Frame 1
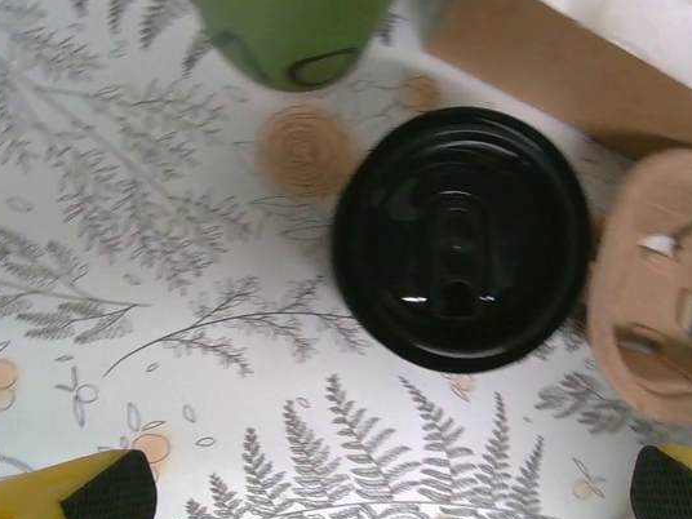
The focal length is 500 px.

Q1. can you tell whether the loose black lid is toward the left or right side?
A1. right

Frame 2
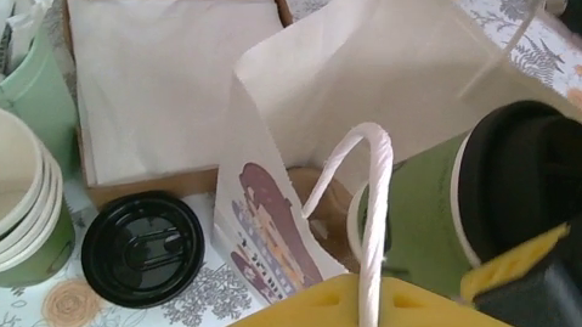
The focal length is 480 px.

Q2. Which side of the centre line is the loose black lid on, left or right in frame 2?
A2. left

